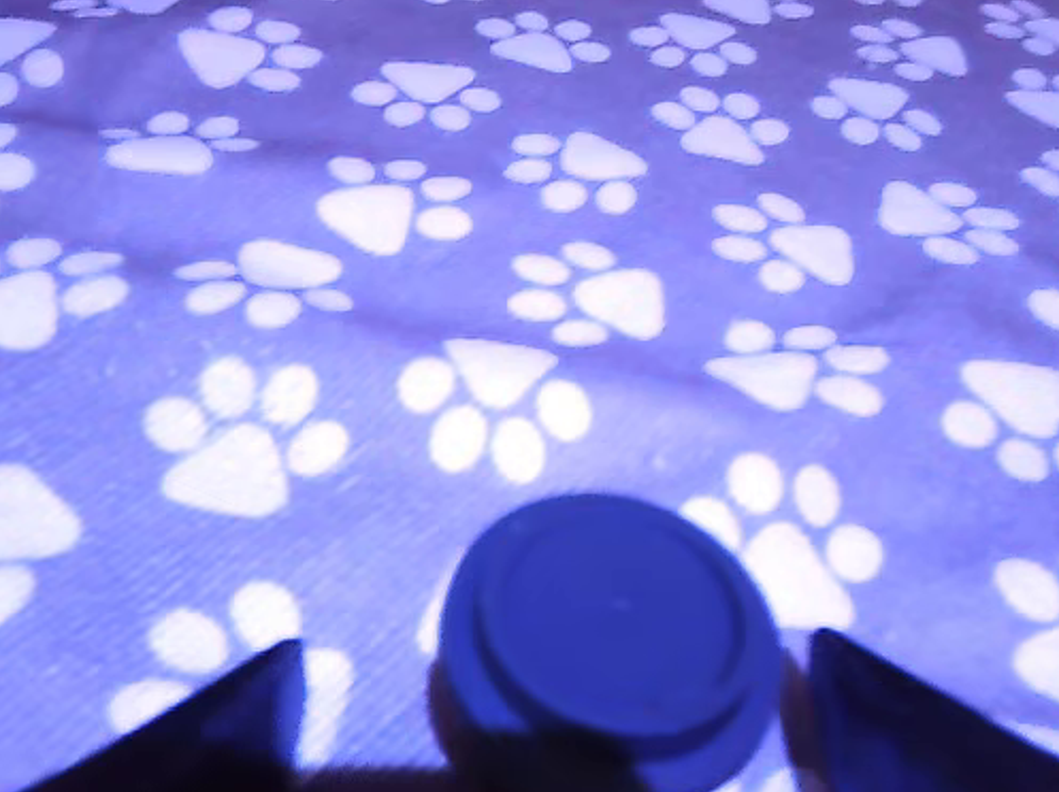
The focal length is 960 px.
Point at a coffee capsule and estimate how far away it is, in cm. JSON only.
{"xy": [606, 644], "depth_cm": 9.7}
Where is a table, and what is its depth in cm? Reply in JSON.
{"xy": [465, 250], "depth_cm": 19.6}
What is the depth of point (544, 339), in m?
0.181
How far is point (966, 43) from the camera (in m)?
0.276
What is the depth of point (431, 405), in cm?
16.5
